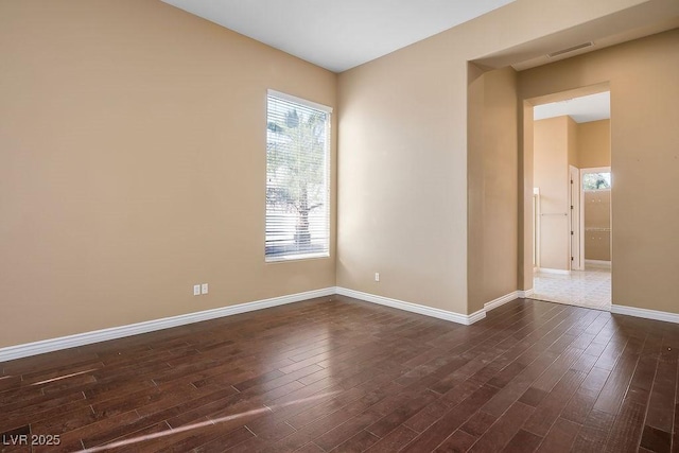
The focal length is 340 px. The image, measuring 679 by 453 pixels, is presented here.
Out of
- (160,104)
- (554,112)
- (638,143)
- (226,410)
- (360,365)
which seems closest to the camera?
(226,410)

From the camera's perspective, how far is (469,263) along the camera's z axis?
13.0 feet

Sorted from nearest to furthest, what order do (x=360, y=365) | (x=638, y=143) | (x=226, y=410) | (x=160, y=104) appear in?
(x=226, y=410), (x=360, y=365), (x=160, y=104), (x=638, y=143)

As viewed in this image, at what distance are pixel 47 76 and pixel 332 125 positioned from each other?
3.45 m

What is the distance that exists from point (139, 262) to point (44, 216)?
0.87 m

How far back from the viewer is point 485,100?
459 centimetres

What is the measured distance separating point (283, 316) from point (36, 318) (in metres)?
2.32

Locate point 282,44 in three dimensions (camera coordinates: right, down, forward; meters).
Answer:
(-0.74, -2.39, 4.49)

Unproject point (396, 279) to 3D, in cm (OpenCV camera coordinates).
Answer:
(78, 72, 468)

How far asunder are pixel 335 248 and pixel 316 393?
3223 millimetres

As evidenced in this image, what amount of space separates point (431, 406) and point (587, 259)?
28.8ft

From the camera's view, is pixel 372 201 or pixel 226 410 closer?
pixel 226 410

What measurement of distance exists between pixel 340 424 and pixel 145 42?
12.9 ft

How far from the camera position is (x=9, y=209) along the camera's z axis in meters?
2.84

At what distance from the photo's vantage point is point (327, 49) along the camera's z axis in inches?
182

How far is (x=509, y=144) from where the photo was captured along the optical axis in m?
5.15

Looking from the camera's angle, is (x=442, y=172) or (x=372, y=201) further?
(x=372, y=201)

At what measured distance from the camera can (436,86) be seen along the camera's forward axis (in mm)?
4203

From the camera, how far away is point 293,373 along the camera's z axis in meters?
2.67

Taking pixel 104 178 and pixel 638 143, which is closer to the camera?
pixel 104 178

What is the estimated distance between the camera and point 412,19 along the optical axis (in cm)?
389

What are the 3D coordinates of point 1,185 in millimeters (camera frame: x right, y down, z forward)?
(-2769, -339, 2809)

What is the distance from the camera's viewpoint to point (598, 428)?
78.4 inches
